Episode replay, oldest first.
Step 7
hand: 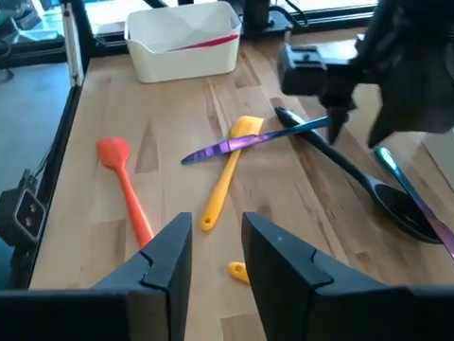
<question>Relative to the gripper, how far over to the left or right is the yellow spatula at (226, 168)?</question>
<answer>It comes to 3.2 cm right.</answer>
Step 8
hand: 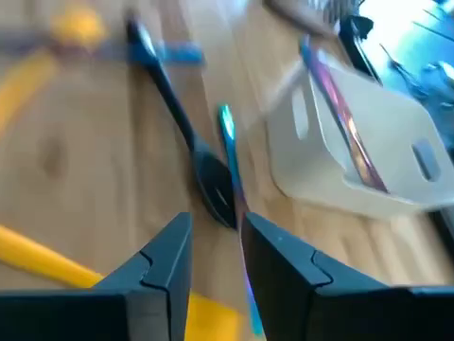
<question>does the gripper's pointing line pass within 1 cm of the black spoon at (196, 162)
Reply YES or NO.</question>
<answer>NO</answer>
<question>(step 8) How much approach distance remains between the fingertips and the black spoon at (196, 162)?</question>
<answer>16.7 cm.</answer>
